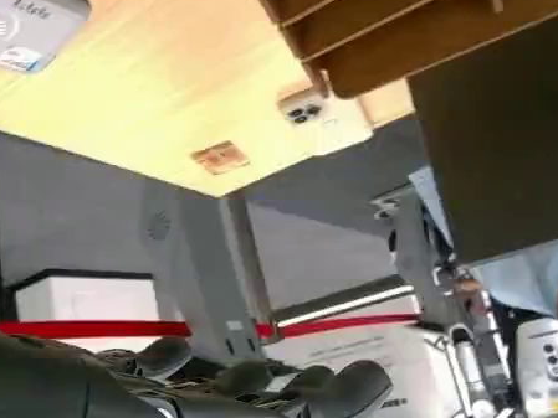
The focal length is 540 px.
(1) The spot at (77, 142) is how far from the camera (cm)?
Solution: Approximately 55.5 cm
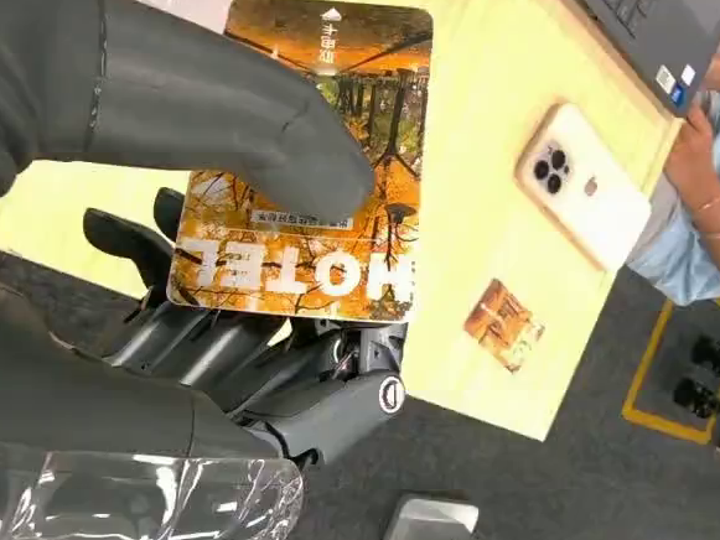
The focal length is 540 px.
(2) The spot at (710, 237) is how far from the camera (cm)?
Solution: Approximately 72.2 cm
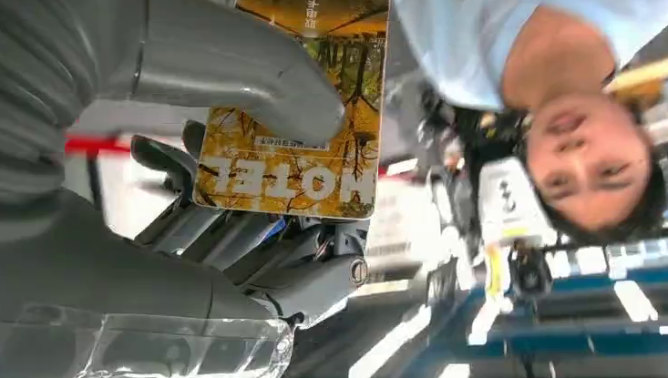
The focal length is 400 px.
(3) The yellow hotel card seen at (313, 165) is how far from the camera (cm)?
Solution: Approximately 12.1 cm
